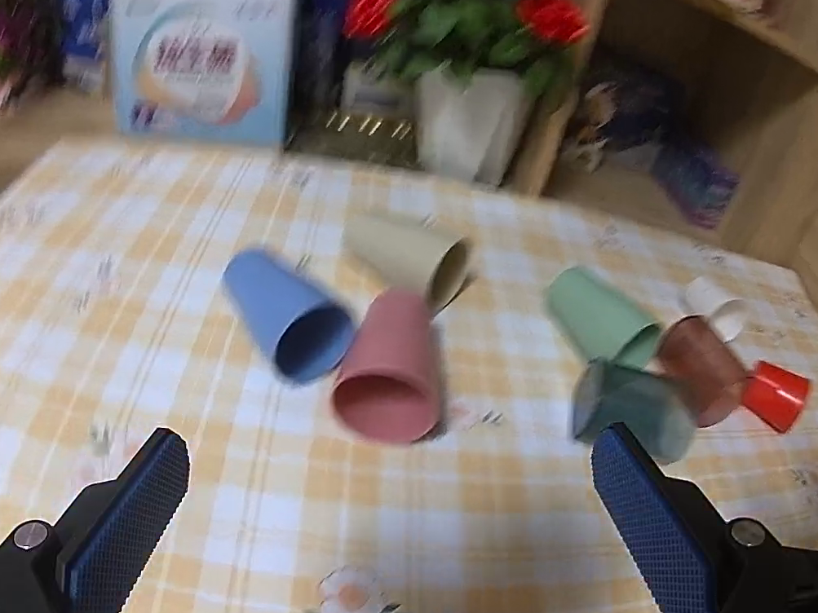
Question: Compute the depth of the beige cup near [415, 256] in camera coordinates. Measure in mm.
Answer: 422 millimetres

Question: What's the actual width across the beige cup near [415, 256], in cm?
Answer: 6.1 centimetres

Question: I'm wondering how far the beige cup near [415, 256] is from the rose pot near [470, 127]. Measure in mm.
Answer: 271 millimetres

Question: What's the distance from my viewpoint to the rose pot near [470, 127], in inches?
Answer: 24.1 inches

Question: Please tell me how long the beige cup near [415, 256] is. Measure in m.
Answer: 0.125 metres

